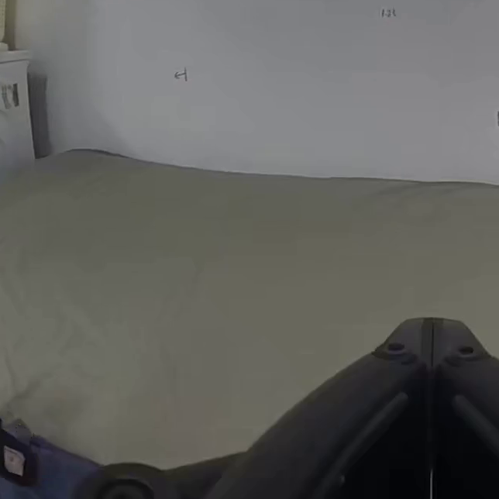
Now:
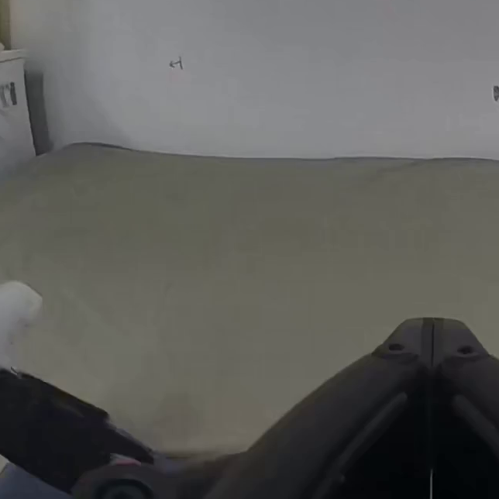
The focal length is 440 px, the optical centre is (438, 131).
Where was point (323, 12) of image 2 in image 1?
[329, 30]
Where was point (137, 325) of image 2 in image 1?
[132, 336]
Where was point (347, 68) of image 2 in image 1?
[351, 87]
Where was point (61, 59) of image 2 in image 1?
[65, 63]
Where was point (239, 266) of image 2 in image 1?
[237, 282]
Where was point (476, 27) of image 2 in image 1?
[482, 51]
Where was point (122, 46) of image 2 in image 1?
[126, 53]
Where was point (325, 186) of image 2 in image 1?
[325, 204]
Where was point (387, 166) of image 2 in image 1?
[388, 187]
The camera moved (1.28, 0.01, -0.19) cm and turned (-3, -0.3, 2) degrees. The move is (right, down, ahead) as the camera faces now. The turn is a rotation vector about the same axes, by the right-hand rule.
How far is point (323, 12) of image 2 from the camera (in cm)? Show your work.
Same point in image 1: (329, 30)
Lens distortion: too large to triangulate
Estimated depth ≈ 117.1 cm
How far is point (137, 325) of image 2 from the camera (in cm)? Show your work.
Same point in image 1: (132, 336)
Lens distortion: too large to triangulate
Estimated depth ≈ 43.9 cm
